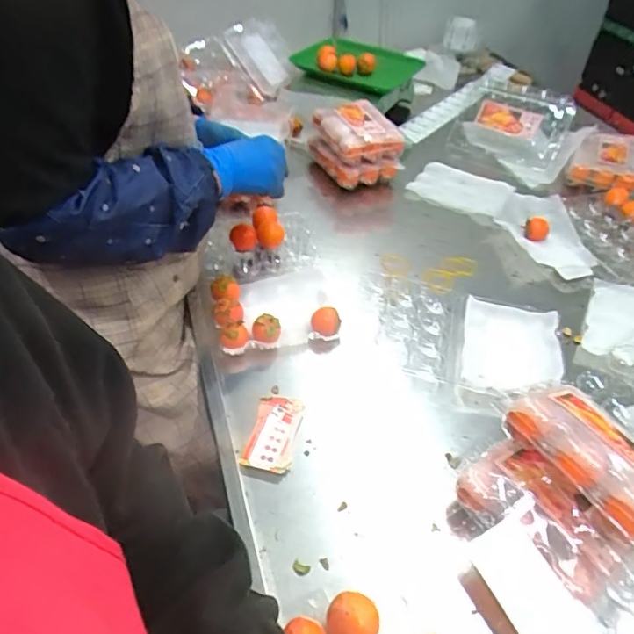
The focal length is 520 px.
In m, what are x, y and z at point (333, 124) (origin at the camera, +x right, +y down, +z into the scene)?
(0.031, -0.373, 1.008)

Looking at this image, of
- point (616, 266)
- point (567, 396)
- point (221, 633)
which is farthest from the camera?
point (616, 266)

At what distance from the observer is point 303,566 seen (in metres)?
0.54

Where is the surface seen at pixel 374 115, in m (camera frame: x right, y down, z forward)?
(0.111, -0.389, 1.006)

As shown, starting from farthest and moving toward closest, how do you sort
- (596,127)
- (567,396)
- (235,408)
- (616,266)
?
(596,127)
(616,266)
(235,408)
(567,396)

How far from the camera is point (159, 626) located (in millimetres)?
275

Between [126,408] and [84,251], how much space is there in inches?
11.50

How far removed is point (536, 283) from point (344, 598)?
63.8cm

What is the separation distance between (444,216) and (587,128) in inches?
17.81

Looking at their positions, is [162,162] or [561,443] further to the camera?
[162,162]

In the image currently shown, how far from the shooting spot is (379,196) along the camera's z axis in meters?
1.05

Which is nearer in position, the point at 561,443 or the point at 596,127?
the point at 561,443

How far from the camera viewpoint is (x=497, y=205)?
1028mm

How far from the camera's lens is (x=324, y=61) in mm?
1167

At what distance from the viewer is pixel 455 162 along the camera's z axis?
125.5cm

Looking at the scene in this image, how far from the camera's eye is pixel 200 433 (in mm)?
690

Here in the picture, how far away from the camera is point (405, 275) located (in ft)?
2.92

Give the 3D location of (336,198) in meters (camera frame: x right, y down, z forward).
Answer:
(0.041, -0.244, 1.077)

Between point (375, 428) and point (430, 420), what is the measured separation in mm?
75

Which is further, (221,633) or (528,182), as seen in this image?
(528,182)

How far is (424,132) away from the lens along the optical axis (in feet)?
4.07

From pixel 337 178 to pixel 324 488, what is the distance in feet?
2.05

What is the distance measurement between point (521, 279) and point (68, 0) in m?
0.77
